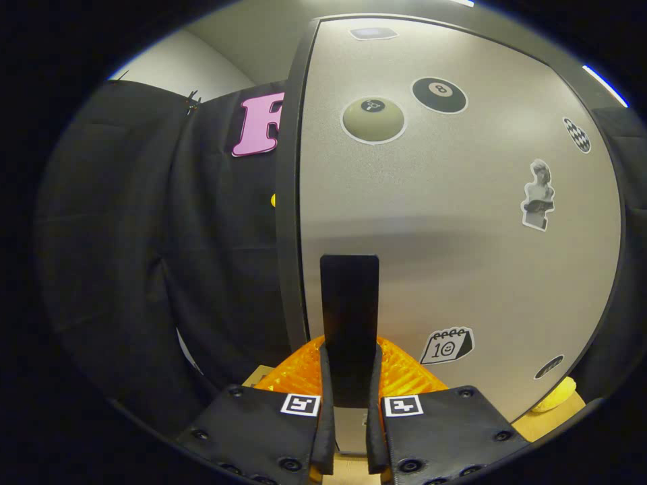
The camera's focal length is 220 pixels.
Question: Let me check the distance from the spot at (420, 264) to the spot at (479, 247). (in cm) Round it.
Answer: roughly 4 cm

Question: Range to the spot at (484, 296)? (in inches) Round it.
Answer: The depth is 5 in.

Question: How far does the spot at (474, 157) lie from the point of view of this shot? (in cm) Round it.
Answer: It's about 11 cm away.

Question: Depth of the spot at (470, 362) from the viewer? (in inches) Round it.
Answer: It's 5 in away.

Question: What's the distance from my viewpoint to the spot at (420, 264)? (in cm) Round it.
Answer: 12 cm from the camera.

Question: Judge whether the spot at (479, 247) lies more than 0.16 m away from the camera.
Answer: No

